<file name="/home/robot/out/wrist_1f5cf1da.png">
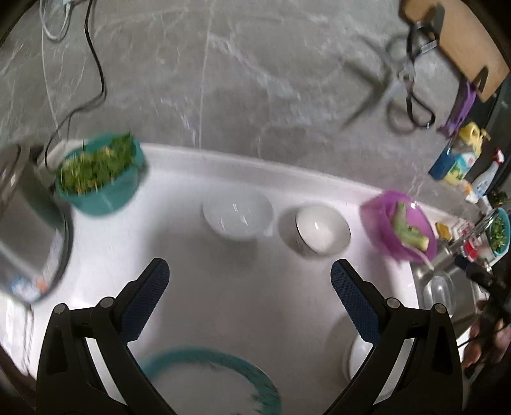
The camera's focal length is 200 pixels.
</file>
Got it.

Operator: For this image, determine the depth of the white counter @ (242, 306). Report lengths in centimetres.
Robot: 25.8
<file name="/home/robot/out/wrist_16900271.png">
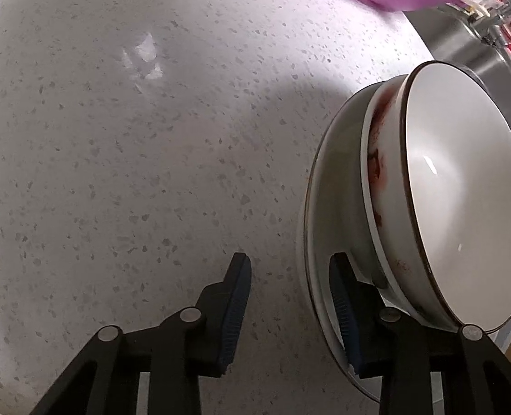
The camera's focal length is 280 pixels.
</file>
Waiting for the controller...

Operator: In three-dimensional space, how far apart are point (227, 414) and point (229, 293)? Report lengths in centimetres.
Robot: 8.4
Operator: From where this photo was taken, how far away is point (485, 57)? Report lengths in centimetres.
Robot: 52.7
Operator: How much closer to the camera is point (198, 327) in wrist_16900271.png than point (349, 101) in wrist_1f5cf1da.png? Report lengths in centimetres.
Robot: 19.2
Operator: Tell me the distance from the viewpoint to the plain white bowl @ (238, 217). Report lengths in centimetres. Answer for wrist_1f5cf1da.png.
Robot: 36.2
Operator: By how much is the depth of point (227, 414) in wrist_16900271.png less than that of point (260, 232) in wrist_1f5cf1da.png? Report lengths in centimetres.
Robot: 23.4
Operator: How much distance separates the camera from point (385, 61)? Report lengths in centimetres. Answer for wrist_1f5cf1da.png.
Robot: 19.6
